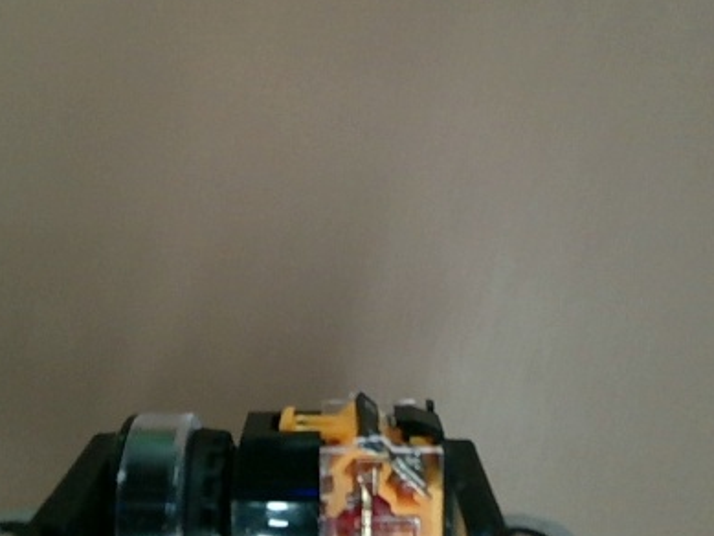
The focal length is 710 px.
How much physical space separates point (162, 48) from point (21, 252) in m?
0.115

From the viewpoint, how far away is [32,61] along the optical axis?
32.9 cm

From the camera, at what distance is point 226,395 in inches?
12.21

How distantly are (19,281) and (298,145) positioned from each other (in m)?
0.140

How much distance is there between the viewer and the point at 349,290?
31.5cm

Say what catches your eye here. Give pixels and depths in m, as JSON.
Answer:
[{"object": "tiny black-topped orange switch", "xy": [333, 531], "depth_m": 0.139}]

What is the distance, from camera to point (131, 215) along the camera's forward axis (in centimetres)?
32.0

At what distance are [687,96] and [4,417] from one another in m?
0.338

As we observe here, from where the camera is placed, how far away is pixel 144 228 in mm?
319

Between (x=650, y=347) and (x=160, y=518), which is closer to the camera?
(x=160, y=518)

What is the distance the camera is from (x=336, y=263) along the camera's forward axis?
317 mm

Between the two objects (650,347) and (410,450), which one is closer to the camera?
(410,450)

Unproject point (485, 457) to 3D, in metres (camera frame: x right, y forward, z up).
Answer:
(0.054, 0.307, -0.079)

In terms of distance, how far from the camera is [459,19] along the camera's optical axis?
1.082 feet

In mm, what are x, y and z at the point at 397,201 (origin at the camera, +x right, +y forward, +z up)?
(18, 320, 30)

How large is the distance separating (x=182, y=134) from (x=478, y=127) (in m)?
0.137

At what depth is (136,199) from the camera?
321 mm
